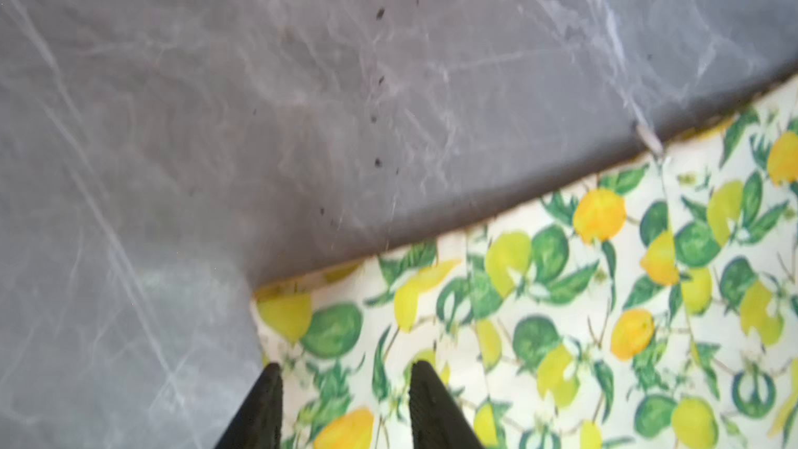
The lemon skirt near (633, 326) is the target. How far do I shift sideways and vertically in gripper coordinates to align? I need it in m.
right by 0.124 m, down by 0.034 m

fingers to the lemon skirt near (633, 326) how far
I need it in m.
0.137 m

